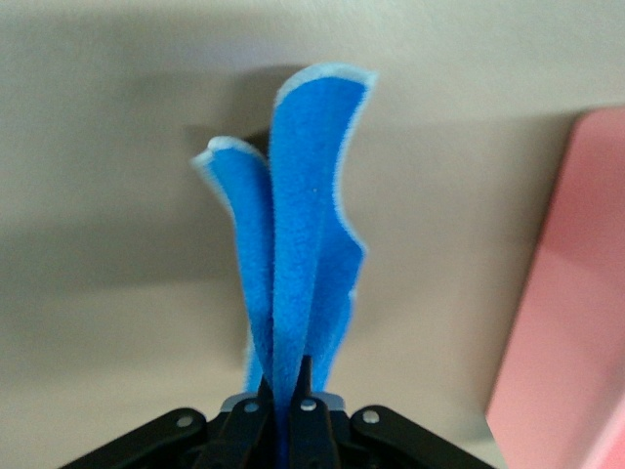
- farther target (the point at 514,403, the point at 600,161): The point at 514,403.
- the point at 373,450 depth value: 0.10 meters.
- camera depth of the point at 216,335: 0.27 meters.
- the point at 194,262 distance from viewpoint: 0.24 meters.
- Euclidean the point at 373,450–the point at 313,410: 0.02 meters.
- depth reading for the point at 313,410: 0.11 meters.
